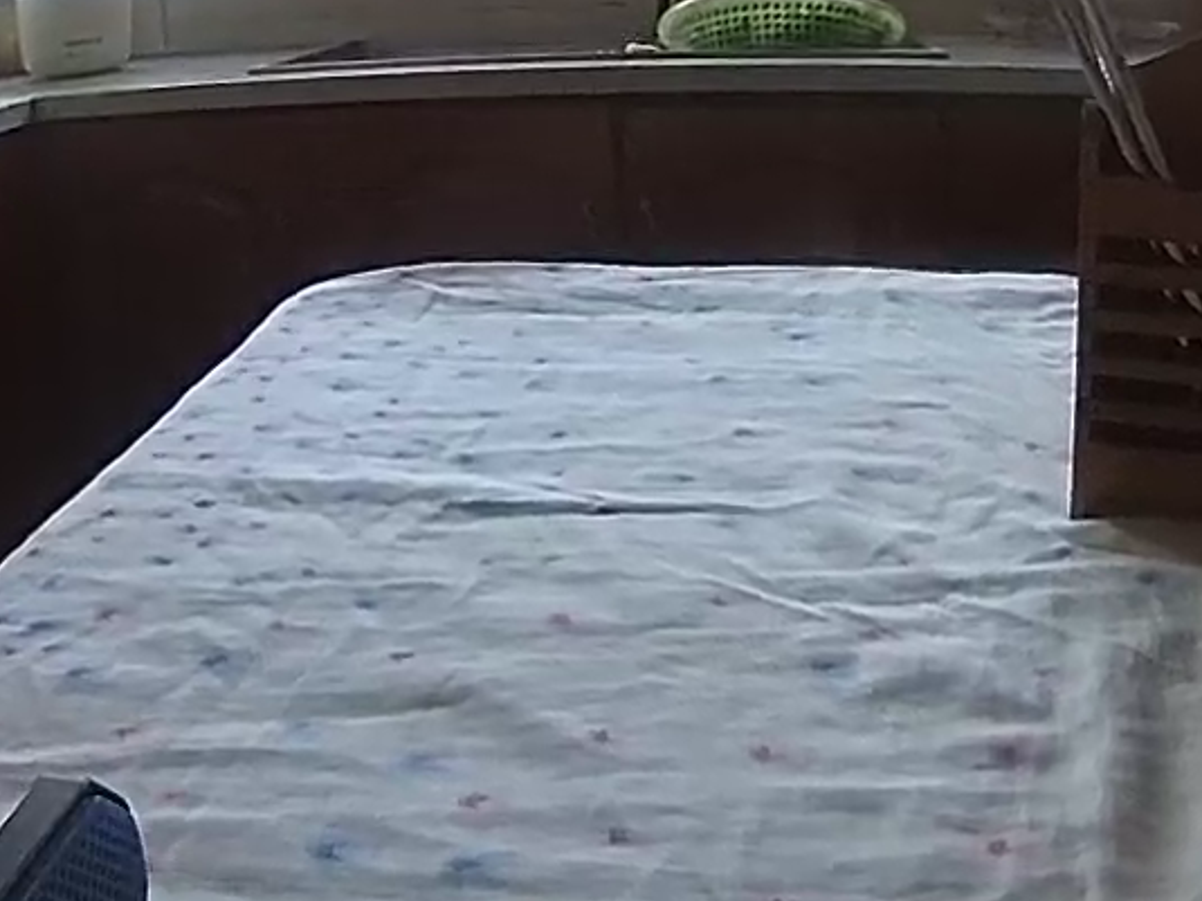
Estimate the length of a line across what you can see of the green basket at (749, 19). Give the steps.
Real span ~ 29.4 cm
Opposite edges: (659, 20), (904, 20)
Span in the image = 904 - 659 = 245 px
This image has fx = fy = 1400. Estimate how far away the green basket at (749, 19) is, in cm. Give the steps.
Depth = focal length * real span / span in the image = 1400 * 29.4 / 245 = 168.0 cm
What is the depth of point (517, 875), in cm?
26.8
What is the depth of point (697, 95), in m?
1.491
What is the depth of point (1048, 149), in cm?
151.1
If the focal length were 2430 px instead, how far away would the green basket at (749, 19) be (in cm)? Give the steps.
Depth = focal length * real span / span in the image = 2430 * 29.4 / 245 = 291.6 cm
